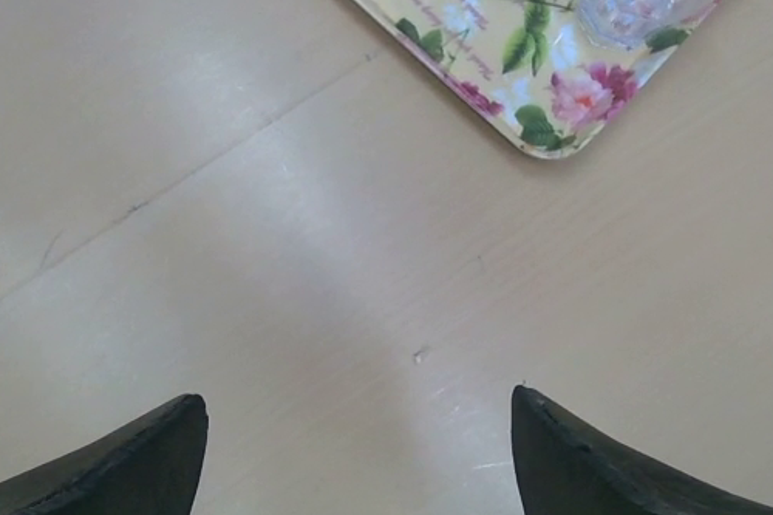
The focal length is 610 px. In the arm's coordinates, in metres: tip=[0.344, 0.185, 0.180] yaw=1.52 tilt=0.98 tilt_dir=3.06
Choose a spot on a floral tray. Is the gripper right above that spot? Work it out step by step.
Floral tray: pixel (487, 16)
Where the gripper would land: (355, 399)
Offset right in the image ≈ 0.067 m
Offset up in the image ≈ 0.193 m
Image right, in the arm's axes = (cos(yaw), sin(yaw)) = (cos(1.52), sin(1.52)) = (0.051, 0.999)
Image up, in the arm's axes = (-sin(yaw), cos(yaw)) = (-0.999, 0.051)
Move = offset right * image right + offset up * image up = 0.067 * (0.051, 0.999) + 0.193 * (-0.999, 0.051) = (-0.189, 0.077) m
New position = tip + move = (0.344, 0.185) + (-0.189, 0.077) = (0.155, 0.262) m
Length of the move = sqrt((-0.189)^2 + 0.077^2) = 0.204 m
Lined up (within 0.02 m)? 0.204 >= 0.02, so no
